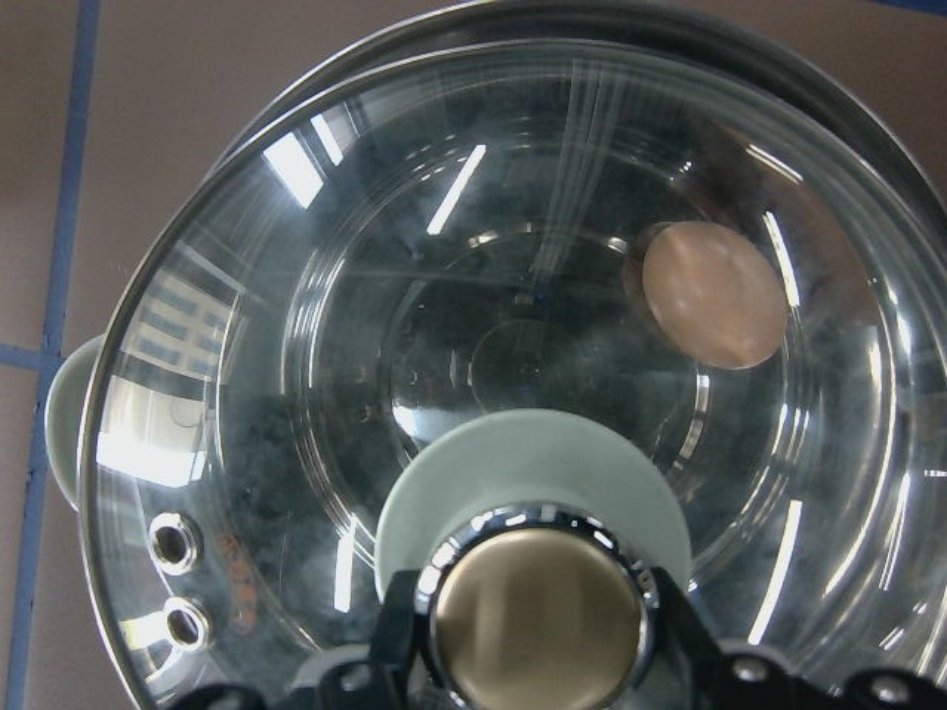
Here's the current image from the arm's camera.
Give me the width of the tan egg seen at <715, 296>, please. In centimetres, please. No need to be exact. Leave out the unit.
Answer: 6
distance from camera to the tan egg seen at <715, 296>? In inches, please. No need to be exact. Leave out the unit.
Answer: 9
